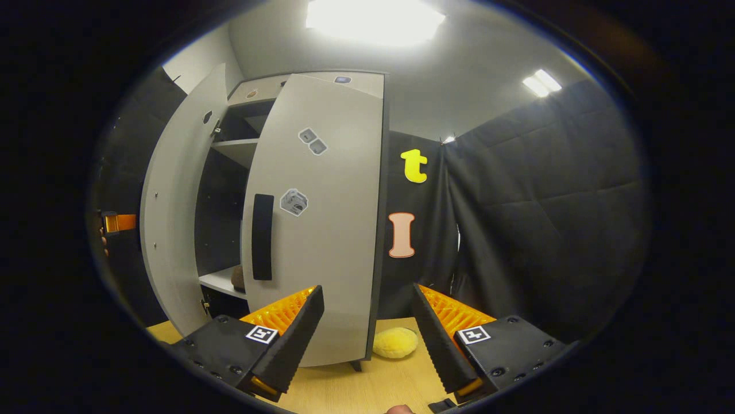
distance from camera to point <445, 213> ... 117.5 centimeters
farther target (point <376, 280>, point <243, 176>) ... Point <243, 176>
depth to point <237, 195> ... 58.9 centimeters
